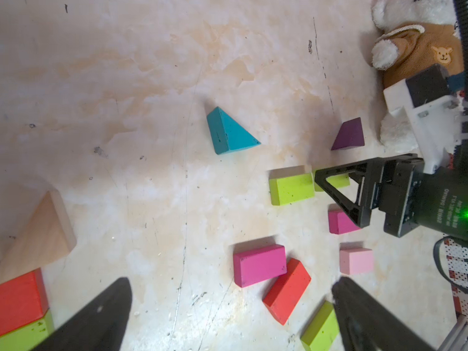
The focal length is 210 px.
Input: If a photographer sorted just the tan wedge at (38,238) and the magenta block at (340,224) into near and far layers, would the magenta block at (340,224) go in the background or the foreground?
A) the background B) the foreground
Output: A
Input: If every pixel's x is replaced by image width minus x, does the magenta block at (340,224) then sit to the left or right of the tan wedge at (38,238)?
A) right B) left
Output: B
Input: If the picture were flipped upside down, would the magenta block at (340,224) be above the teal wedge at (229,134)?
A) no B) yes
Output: B
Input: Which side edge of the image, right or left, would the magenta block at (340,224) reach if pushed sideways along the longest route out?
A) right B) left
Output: B
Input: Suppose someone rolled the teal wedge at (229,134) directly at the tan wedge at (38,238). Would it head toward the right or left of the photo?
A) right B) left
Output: B
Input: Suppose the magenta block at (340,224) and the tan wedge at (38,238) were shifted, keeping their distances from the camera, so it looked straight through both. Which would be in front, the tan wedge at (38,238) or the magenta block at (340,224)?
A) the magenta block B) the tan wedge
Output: B
